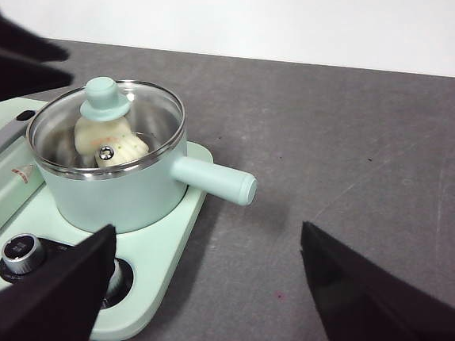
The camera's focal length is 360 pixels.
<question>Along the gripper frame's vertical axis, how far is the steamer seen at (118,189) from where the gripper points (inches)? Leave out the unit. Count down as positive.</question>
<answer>3.2</answer>
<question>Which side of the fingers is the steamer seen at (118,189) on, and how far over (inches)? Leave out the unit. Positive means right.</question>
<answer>-3.3</answer>
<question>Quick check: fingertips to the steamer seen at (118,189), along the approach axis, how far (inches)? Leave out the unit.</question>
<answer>7.5</answer>
